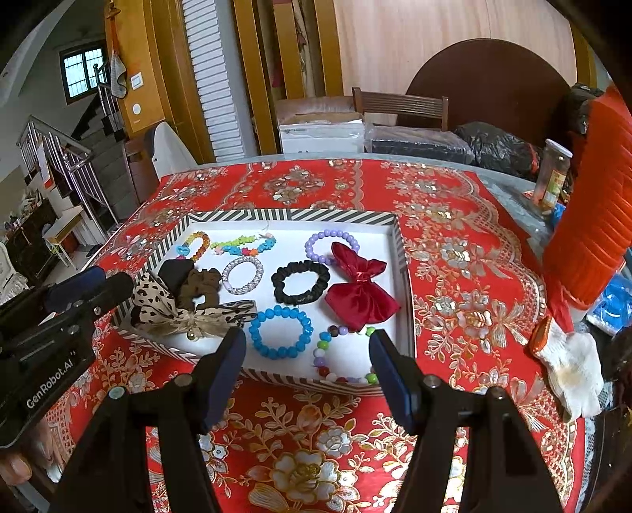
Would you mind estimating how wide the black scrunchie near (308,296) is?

0.064 m.

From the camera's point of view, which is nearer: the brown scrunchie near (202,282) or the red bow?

The red bow.

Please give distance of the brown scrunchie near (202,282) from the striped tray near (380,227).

0.244 m.

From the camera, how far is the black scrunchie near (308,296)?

0.258 m.

